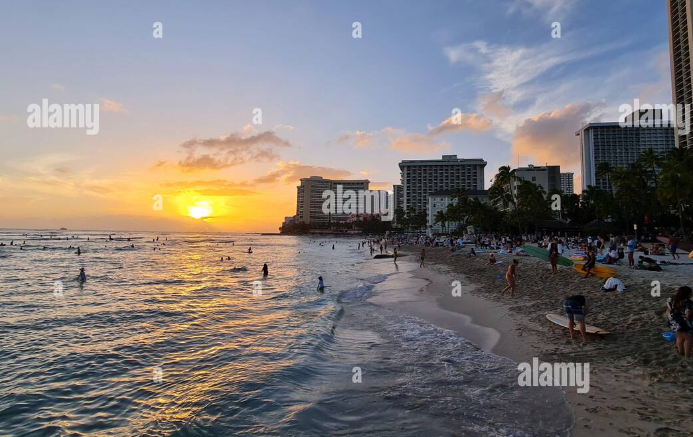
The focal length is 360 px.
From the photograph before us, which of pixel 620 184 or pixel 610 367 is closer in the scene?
pixel 610 367

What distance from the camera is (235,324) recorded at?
1539cm

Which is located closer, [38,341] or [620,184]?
[38,341]

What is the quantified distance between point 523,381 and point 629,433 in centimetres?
277

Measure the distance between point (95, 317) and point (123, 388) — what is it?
9827 mm

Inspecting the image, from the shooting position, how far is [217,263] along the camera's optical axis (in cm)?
5003

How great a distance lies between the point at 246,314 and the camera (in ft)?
57.5

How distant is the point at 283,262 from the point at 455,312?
39.4 m

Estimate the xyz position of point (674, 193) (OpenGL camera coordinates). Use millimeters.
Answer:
(41567, 3009, -44397)

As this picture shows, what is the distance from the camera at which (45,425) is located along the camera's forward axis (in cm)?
695

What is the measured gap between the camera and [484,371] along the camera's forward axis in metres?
8.81

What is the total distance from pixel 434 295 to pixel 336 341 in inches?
394

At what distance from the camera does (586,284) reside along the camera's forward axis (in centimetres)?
1639

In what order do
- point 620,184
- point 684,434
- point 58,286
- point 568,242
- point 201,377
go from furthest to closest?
point 620,184 → point 568,242 → point 58,286 → point 201,377 → point 684,434

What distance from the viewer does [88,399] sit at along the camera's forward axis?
8.11 m

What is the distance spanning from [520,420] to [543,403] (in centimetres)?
86

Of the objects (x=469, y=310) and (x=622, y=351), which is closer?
(x=622, y=351)

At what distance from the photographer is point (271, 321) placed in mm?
15989

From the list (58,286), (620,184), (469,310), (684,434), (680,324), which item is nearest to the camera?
(684,434)

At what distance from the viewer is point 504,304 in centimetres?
1653

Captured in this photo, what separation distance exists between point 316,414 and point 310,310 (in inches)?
451

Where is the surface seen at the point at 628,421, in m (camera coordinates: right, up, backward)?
(4.59, -3.31, -5.56)

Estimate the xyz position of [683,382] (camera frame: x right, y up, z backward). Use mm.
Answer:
(6591, -3229, -6691)
